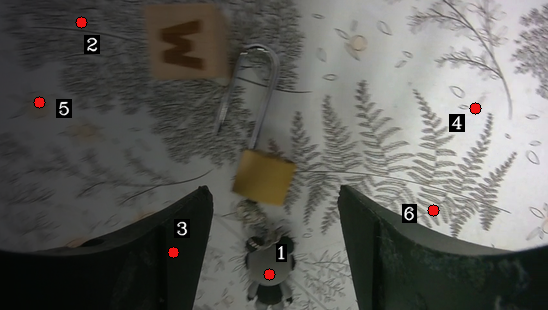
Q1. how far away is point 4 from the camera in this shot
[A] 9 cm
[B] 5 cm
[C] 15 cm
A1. C

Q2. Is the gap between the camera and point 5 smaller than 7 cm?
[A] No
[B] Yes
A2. A

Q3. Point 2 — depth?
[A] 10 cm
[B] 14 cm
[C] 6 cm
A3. B

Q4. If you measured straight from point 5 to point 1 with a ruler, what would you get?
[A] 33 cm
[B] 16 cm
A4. B

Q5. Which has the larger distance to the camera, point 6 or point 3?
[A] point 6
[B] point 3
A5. A

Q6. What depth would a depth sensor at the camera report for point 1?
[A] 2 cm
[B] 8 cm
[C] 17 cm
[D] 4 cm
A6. C

